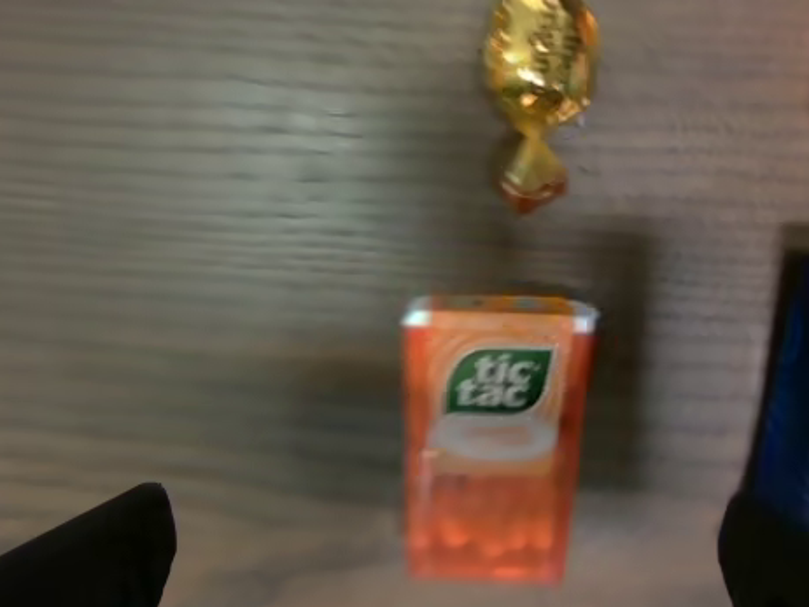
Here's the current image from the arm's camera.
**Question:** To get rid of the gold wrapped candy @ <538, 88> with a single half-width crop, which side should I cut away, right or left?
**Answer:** right

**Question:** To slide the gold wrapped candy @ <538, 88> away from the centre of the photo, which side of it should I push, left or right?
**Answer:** left

